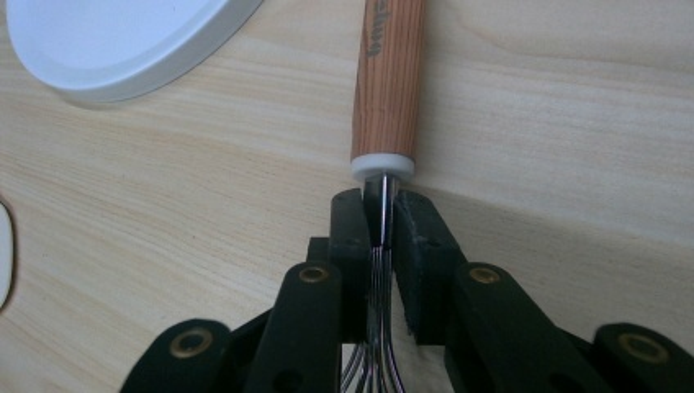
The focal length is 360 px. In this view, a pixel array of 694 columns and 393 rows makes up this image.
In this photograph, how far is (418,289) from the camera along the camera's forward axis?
72 millimetres

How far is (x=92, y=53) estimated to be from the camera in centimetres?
17.8

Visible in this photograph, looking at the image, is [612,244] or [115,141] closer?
[612,244]

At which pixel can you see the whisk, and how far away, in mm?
(387,90), 89 mm

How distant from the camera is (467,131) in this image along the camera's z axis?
114mm

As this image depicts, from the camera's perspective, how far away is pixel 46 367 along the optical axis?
159mm

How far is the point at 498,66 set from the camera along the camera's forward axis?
115mm

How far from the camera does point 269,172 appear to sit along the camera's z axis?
0.14 metres

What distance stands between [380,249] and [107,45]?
177 millimetres

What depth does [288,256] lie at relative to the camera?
0.13 m

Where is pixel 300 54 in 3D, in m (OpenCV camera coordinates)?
(-0.019, -0.057, 0.144)

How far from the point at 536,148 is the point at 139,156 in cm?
16.4

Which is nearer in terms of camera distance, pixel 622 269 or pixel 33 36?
pixel 622 269

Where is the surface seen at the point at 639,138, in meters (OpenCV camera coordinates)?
(0.080, -0.016, 0.097)

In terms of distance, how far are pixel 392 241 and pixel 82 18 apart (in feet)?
0.69

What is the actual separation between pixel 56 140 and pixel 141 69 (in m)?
0.08

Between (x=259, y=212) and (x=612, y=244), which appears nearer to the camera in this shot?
(x=612, y=244)

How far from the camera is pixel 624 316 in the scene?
0.297 ft
